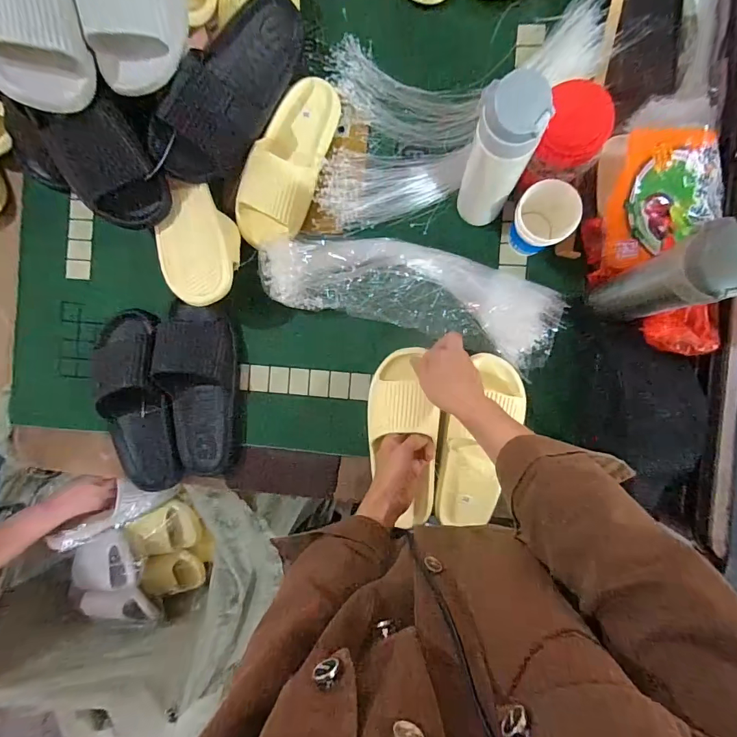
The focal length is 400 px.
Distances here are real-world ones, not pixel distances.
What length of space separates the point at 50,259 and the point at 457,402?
0.68m

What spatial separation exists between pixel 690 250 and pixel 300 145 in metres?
0.51

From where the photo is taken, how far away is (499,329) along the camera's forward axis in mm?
564

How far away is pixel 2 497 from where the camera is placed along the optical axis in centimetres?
86.0

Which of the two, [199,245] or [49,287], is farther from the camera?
[49,287]

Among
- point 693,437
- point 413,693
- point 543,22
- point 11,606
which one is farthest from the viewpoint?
point 11,606

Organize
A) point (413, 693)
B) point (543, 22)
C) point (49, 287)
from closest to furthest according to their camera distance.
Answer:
point (413, 693), point (543, 22), point (49, 287)

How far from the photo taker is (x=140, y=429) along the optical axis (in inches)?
23.73

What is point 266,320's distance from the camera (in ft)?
2.04

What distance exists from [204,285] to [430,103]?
0.42 metres

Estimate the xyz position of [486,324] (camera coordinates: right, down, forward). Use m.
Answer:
(0.167, -0.062, 0.569)

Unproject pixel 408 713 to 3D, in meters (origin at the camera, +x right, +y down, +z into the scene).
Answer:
(0.021, 0.184, 0.211)

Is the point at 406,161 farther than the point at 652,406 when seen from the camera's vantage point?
Yes

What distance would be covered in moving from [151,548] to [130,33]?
0.83 meters

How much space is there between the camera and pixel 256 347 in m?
0.62

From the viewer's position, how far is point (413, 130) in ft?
1.98

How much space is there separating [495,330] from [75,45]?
0.60 metres

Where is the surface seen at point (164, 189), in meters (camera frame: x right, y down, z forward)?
(-0.278, -0.244, 0.565)

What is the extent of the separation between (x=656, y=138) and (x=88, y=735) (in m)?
1.33

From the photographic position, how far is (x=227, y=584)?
2.239 ft

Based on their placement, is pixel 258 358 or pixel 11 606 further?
pixel 11 606

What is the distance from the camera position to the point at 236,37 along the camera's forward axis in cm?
52.3

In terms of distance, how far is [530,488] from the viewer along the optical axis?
1.098 ft
